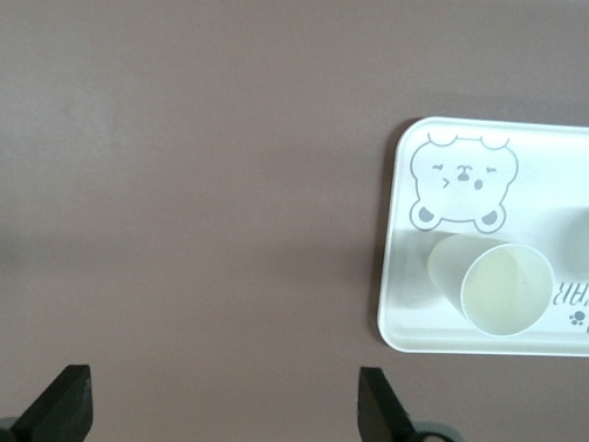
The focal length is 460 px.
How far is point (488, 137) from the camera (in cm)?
41.3
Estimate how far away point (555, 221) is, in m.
0.432
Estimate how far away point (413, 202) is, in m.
0.420
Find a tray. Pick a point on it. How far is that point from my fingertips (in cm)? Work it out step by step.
Where the fingertips would meet: pixel (224, 391), depth ≈ 16.4 cm
Tray: pixel (542, 188), depth ≈ 42.5 cm
Forward = object depth - fingertip depth = 42.5 - 16.4 = 26.1 cm
Right of the fingertips ≈ 28.4 cm
Down from the fingertips ≈ -9.2 cm
Straight-line distance = √(forward² + right² + down²) = √(26.1² + 28.4² + (-9.2)²) = 39.7 cm
